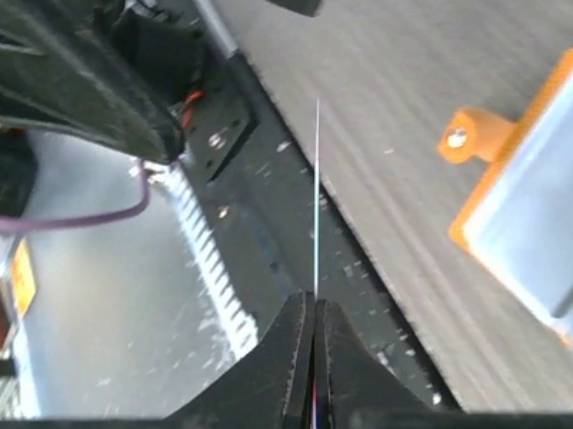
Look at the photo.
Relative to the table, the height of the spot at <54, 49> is 21.5cm.
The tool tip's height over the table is 15.9cm.
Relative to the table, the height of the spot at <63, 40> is 21.5cm.
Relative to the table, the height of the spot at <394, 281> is 0.0cm.
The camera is 26.2cm above the table.
